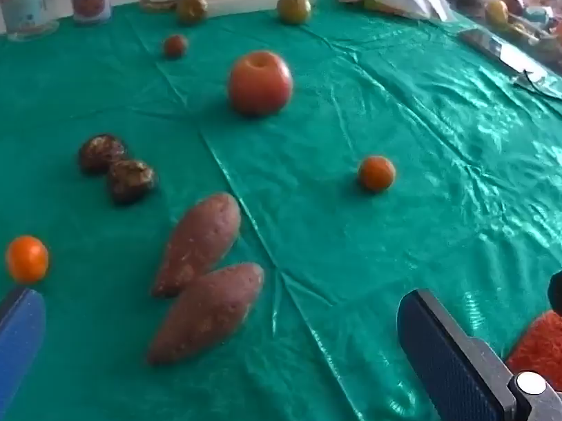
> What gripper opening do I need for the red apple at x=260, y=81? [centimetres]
Roughly 6 centimetres.
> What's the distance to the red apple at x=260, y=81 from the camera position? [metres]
Roughly 0.40 metres.
